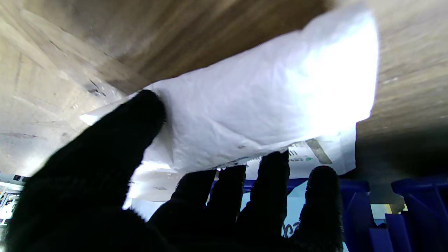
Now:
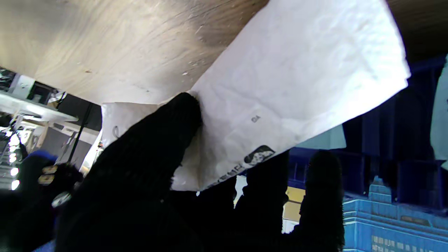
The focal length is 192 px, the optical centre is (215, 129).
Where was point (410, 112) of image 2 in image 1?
[424, 235]
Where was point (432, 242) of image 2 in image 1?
out of view
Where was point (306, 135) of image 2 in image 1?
moved
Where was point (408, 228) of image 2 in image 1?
out of view
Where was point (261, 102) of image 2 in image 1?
moved
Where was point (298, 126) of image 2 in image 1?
moved
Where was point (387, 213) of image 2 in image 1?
out of view
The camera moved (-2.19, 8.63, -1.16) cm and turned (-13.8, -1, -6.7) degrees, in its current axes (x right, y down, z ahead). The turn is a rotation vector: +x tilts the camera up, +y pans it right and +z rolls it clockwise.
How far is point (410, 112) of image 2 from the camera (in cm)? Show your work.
In image 1: (424, 235)
Lens distortion: too large to triangulate
Depth ≈ 18.5 cm
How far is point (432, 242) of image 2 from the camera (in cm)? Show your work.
In image 1: out of view, so can't triangulate
Depth ≈ 31.2 cm
